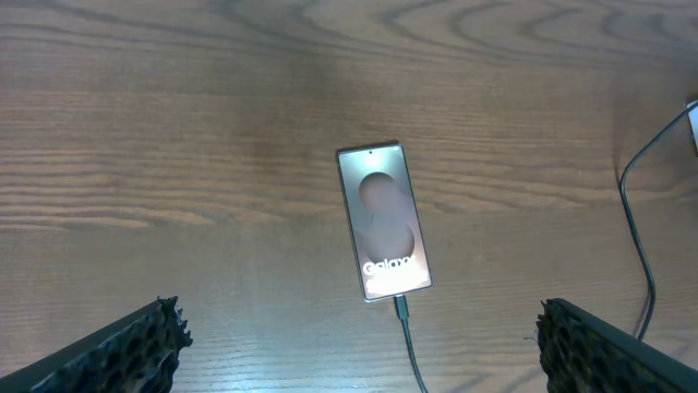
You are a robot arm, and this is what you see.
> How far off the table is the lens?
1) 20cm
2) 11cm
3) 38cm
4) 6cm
3)
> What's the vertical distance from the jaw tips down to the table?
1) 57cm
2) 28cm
2)
